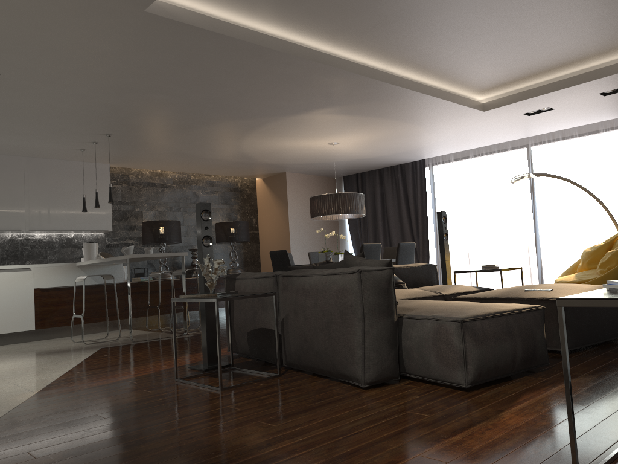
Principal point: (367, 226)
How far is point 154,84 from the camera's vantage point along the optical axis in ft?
16.2

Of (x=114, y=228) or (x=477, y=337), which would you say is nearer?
(x=477, y=337)

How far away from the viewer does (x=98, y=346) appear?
589 centimetres

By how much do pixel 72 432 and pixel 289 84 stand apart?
3.61 metres

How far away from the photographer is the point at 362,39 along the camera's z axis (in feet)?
15.4

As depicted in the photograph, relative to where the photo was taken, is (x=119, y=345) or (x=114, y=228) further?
(x=114, y=228)

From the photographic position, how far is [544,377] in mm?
3009

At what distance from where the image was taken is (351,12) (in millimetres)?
4187

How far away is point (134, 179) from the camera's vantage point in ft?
28.6

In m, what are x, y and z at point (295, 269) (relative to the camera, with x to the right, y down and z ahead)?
(-0.65, 0.38, 4.82)

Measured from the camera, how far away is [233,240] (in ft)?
30.5

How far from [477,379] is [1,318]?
6450 mm

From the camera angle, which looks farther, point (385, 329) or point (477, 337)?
point (385, 329)

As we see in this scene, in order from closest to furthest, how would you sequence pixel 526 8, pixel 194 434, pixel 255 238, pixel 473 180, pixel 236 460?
pixel 236 460 < pixel 194 434 < pixel 526 8 < pixel 473 180 < pixel 255 238

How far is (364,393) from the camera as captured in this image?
292cm

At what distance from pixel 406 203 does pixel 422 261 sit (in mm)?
1154

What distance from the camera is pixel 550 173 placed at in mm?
8523

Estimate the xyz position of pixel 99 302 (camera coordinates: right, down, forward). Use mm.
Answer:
(-3781, 1068, 7502)

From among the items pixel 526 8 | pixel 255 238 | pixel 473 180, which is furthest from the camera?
pixel 255 238

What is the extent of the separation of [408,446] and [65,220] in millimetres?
7221

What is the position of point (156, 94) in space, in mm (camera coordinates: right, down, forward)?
(-2065, -1294, 5204)

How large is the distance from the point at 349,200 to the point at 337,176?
10.8 ft

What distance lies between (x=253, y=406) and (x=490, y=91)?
4.93m
